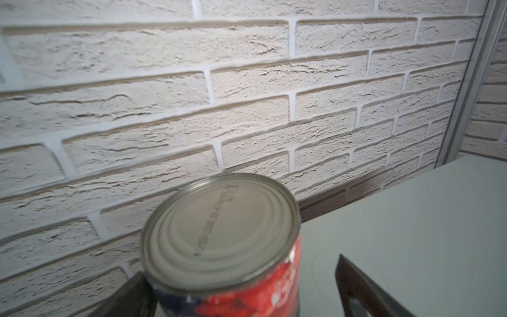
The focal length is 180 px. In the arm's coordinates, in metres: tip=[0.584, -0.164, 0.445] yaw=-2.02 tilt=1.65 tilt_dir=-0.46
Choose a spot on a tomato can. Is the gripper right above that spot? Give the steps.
Tomato can: at (220, 240)
Where the gripper would land: (247, 268)
Offset right in the picture ≈ -0.006 m
Offset up in the picture ≈ -0.012 m (measured parallel to the ground, though from here the point appears above the landing spot)
Picture right, in the arm's axes = (cos(yaw), sin(yaw)) = (cos(-2.02), sin(-2.02)) = (-0.434, -0.901)
Picture up, in the arm's axes = (-sin(yaw), cos(yaw)) = (0.901, -0.434)
Move = offset right × picture right + offset up × picture up = -0.006 × (-0.434, -0.901) + (-0.012) × (0.901, -0.434) = (-0.008, 0.011) m
Goal = tip + move = (0.584, -0.164) + (-0.008, 0.011) = (0.576, -0.153) m
Distance to move = √((-0.008)² + 0.011²) = 0.014 m
Lined up (within 0.02 m)? 0.014 < 0.02, so yes
